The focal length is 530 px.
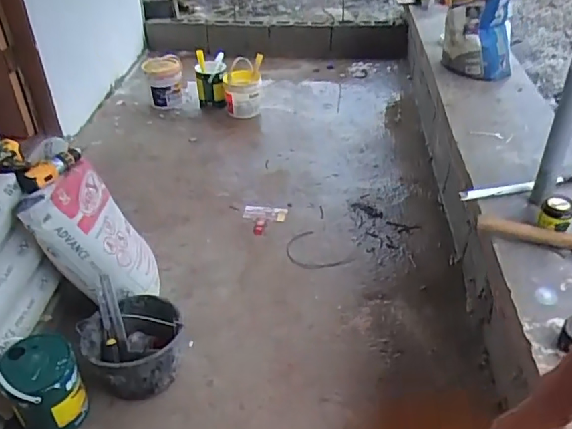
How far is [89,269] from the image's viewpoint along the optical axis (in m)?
1.481

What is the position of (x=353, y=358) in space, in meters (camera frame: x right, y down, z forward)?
(0.196, 0.416, 1.543)

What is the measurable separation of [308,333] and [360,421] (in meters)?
0.342

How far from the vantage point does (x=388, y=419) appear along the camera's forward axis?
4.525 feet

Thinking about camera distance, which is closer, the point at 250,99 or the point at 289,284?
the point at 289,284

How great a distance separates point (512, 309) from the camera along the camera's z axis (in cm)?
109.4

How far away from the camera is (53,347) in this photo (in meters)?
1.333

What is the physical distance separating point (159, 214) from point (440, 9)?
155.6 centimetres

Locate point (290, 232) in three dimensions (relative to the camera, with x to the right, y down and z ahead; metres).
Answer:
(0.017, 0.068, 2.045)

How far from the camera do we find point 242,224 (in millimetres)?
2104

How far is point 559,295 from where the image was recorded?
3.569 feet

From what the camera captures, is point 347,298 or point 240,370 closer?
point 240,370

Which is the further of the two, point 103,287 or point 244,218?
point 244,218

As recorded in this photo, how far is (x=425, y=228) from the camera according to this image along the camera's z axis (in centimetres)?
201.5

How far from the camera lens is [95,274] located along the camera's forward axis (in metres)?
1.494

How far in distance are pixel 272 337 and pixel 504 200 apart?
2.575 ft

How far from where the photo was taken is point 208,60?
9.182 ft

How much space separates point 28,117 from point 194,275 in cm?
121.7

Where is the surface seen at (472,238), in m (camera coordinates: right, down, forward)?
(0.591, 0.077, 1.691)

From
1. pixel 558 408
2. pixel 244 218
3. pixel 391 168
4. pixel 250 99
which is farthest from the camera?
pixel 250 99

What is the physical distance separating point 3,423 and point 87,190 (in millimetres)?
633

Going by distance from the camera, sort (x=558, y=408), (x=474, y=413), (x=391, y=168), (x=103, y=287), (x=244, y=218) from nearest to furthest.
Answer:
1. (x=558, y=408)
2. (x=474, y=413)
3. (x=103, y=287)
4. (x=244, y=218)
5. (x=391, y=168)

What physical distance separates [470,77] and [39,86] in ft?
5.954
